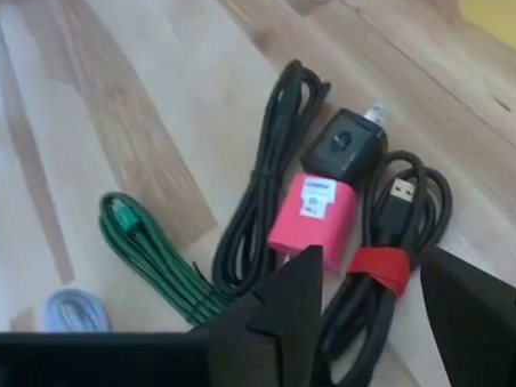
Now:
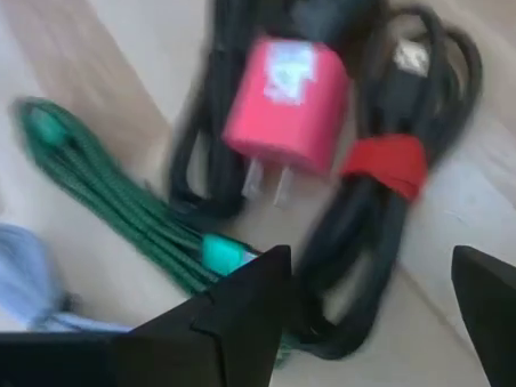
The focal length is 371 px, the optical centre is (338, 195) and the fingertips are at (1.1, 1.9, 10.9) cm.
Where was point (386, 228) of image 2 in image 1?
[380, 314]
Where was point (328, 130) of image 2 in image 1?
[341, 239]
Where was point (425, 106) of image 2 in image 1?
[410, 226]
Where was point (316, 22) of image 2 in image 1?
[338, 164]
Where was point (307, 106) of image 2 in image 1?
[328, 223]
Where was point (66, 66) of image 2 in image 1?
[140, 167]
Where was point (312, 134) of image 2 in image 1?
[330, 242]
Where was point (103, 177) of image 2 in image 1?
[164, 258]
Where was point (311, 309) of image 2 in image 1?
[321, 372]
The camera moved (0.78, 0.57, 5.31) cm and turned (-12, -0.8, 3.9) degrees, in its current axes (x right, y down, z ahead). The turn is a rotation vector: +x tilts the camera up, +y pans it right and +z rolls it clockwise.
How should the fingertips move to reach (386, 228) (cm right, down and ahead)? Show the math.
Match in image 1: (380, 314)
Lens distortion: small
Corrected for the turn = (380, 314) rotated by (12, 0.8, -3.9) degrees = (388, 230)
Parallax in x = 388 - 386 = 2 px, too small to triangulate
Depth ≈ 11.7 cm
Right of the camera = (x - centre x) · depth / focal length = (386 - 338) · 11.7 / 371 = 1.5 cm
Down from the camera = (y - centre y) · depth / focal length = (228 - 195) · 11.7 / 371 = 1.0 cm
Offset = (right, down, depth) - fingertips = (1.5, 1.0, 11.7) - (1.1, 1.9, 10.9) = (0.4, -0.9, 0.8) cm
If I closed now, would that point be between the fingertips? maybe
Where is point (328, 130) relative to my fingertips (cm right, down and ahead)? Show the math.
Match in image 1: (341, 239)
Lens distortion: small
Corrected for the turn = (341, 239) rotated by (12, 0.8, -3.9) degrees = (347, 161)
Parallax in y = 161 - 130 = 31 px
Pixels from centre = 161 - 195 = -34 px
Depth = (focal length · move down - pixels from centre · move ahead) / parallax = (371 · 0.57 - (-34) · 5.31) / 31 = (211.47 - (-180.54)) / 31 = 392.01 / 31 = 12.6 cm
Right of the camera = (x - centre x) · depth / focal length = (328 - 338) · 12.6 / 371 = -0.3 cm
Down from the camera = (y - centre y) · depth / focal length = (130 - 195) · 12.6 / 371 = -2.2 cm
Offset = (right, down, depth) - fingertips = (-0.3, -2.2, 12.6) - (1.1, 1.9, 10.9) = (-1.4, -4.1, 1.7) cm
If I closed now, would that point be between the fingertips? no
